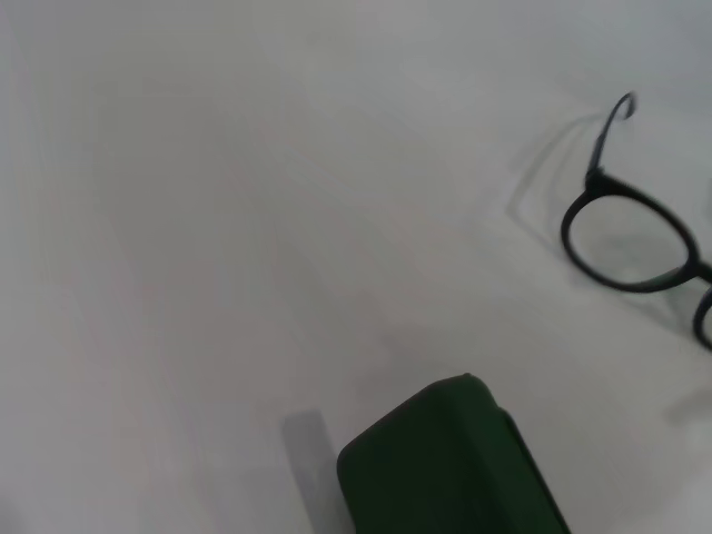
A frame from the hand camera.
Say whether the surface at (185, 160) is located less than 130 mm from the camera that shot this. no
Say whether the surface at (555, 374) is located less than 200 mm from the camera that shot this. no
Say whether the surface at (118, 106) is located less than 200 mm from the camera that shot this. no
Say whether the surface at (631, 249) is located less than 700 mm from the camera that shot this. yes
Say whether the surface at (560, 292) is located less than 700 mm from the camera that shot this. yes
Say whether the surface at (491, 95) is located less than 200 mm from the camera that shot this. no
